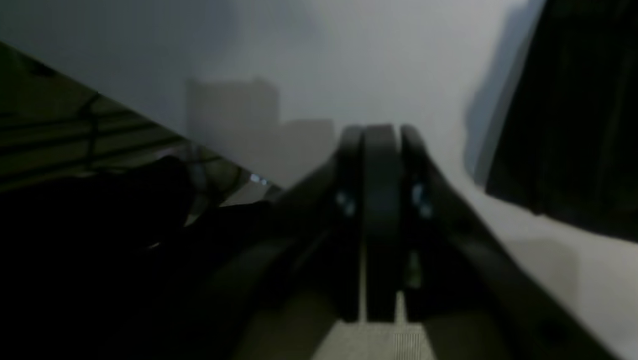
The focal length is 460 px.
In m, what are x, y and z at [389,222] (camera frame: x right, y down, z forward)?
(0.015, 0.009, 0.092)

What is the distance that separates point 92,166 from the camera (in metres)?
0.54

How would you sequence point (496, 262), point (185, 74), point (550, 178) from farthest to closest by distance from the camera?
point (185, 74) > point (550, 178) > point (496, 262)

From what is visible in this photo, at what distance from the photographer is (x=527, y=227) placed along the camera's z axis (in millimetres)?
177

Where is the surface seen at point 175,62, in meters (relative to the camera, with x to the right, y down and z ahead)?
(-0.068, -0.056, 0.230)

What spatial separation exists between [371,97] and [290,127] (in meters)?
0.04

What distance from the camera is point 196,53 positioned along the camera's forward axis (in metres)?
0.23

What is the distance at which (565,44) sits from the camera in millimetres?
151

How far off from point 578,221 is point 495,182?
0.04 metres

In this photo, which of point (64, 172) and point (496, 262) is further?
point (64, 172)

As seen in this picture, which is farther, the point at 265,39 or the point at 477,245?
the point at 265,39

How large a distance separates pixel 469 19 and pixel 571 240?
96mm

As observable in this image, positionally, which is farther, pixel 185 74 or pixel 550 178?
pixel 185 74

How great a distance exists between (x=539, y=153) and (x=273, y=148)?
117 mm

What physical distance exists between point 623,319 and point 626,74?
0.320 feet

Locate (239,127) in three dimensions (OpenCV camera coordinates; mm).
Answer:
(-36, -25, 223)

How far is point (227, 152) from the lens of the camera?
22.8cm

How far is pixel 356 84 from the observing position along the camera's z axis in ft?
0.64

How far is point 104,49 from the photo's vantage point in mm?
244

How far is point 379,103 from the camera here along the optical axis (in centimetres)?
19.1

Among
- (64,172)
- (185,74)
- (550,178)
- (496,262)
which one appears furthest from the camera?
(64,172)

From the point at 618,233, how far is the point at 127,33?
23.9 cm

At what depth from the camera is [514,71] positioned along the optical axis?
165mm
